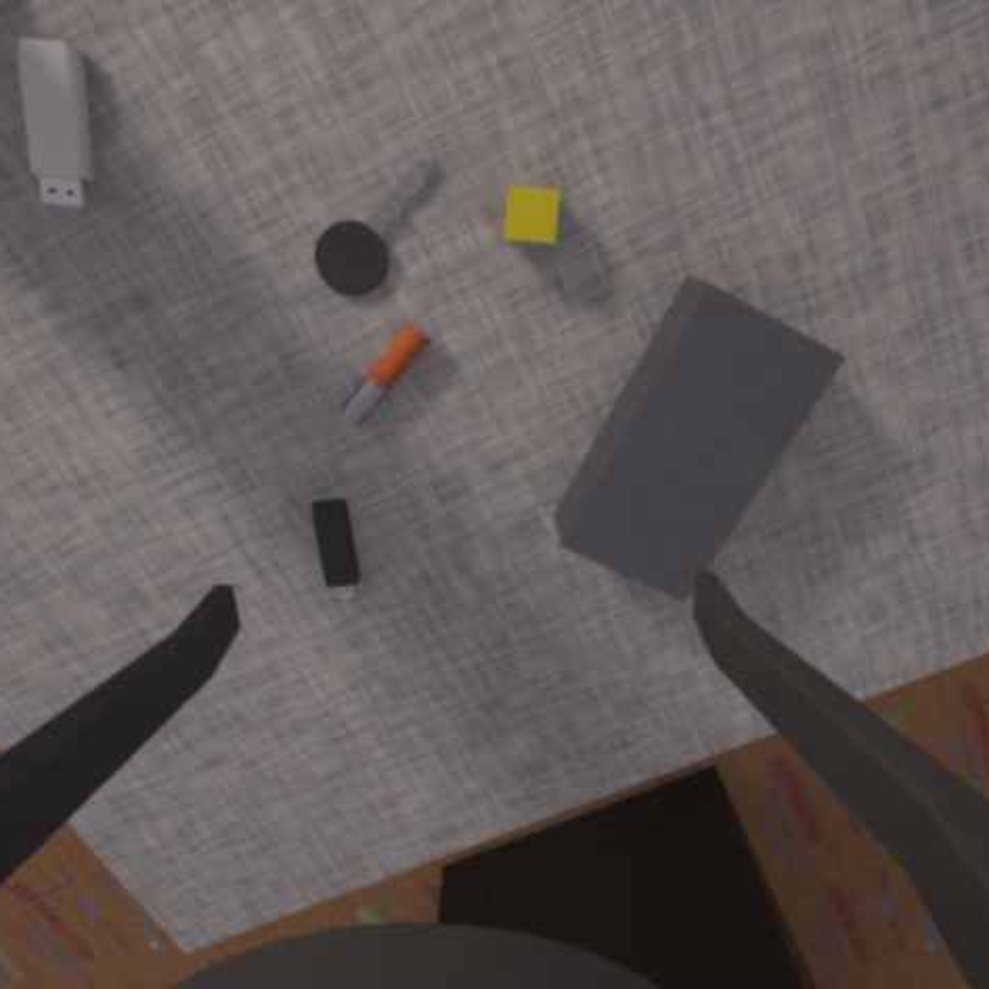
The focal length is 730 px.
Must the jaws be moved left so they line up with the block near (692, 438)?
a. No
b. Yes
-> a
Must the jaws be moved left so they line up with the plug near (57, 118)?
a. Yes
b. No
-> a
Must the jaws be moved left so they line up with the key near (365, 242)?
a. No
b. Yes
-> b
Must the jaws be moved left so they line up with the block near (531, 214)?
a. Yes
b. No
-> b
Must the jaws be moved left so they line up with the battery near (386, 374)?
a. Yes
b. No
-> a
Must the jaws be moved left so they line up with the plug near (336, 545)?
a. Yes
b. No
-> a
